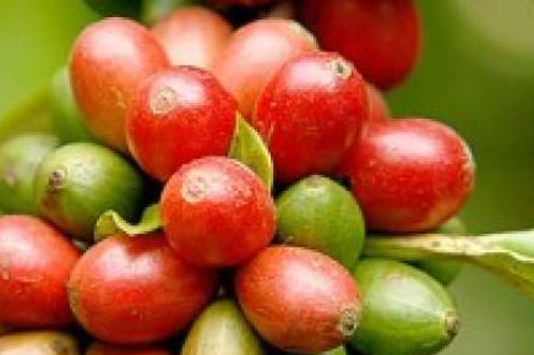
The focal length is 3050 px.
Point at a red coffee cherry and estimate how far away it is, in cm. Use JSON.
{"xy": [137, 290], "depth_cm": 29.0}
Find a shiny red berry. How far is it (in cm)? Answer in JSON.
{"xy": [409, 174], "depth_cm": 30.5}
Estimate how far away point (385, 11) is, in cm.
32.9
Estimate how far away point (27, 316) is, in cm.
30.2
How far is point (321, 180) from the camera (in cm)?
29.7
